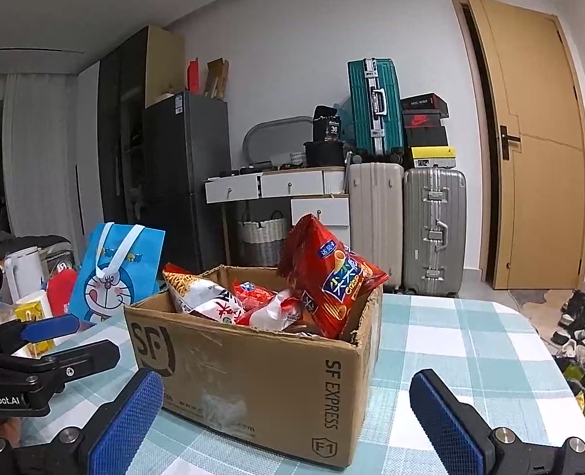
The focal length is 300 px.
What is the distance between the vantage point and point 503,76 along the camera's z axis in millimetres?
1613

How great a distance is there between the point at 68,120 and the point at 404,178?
153.24 inches

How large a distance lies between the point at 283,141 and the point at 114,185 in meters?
1.827

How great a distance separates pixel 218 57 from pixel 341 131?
166.0 centimetres

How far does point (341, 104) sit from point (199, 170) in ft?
4.108

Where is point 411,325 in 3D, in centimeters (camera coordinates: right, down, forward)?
(18.7, 13.1, 42.9)

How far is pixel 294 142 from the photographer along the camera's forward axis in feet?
7.710

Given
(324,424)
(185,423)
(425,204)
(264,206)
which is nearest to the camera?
(324,424)

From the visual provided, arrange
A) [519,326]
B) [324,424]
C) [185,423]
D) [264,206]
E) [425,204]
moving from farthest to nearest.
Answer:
[264,206] → [425,204] → [519,326] → [185,423] → [324,424]

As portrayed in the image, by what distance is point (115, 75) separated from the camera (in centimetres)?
255.6

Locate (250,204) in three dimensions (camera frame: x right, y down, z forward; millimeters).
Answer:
(-320, -259, 2314)

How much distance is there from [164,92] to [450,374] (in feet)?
10.199

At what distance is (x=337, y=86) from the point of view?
7.397ft

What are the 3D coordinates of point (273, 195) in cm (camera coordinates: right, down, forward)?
(-12.7, -29.1, 205.3)

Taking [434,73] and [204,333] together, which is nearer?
[204,333]

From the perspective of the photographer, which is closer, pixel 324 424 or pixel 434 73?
pixel 324 424

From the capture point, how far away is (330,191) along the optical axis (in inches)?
75.94

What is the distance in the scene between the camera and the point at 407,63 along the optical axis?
6.623ft

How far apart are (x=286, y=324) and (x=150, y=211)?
2.645 metres

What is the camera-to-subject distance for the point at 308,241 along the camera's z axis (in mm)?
233

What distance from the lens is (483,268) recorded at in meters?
2.079

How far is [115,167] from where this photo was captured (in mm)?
2709

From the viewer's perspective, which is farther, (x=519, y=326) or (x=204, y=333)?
(x=519, y=326)
